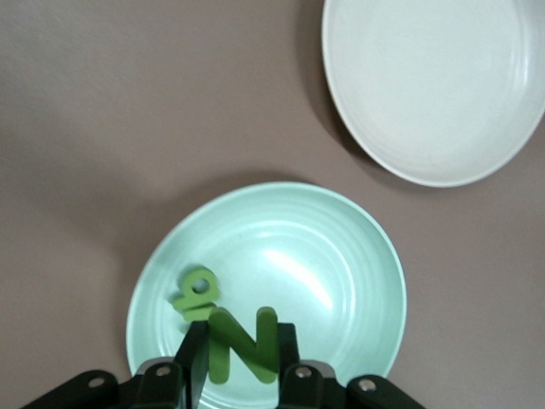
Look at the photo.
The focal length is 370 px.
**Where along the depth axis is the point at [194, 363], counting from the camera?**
131 mm

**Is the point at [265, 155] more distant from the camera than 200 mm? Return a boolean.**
true

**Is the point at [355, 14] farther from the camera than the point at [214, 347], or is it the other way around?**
the point at [355, 14]

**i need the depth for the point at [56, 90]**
216 mm

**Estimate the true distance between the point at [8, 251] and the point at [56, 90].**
102 mm

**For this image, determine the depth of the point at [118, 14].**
221 mm

